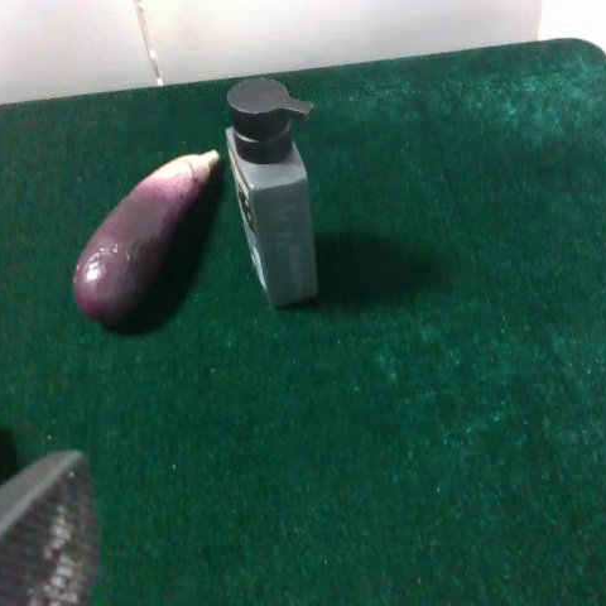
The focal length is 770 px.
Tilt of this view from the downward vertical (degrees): 41°
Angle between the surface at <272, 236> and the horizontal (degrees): 88°
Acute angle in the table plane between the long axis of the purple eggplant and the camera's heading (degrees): 25°
